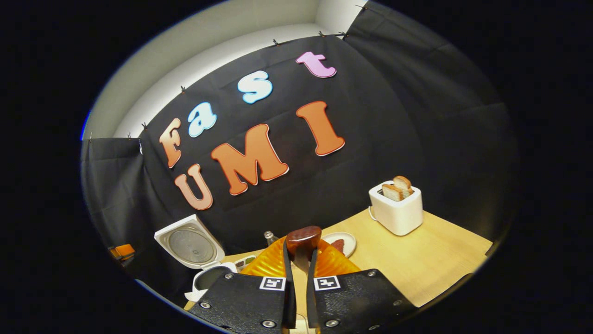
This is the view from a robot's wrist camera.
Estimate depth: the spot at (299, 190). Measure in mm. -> Roughly 744 millimeters from the viewpoint.
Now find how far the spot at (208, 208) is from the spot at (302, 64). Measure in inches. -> Looks like 44.7 inches.
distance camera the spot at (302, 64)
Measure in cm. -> 66.0 centimeters or so.
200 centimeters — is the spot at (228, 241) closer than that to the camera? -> Yes
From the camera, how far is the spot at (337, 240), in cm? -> That's 54.0 centimeters.
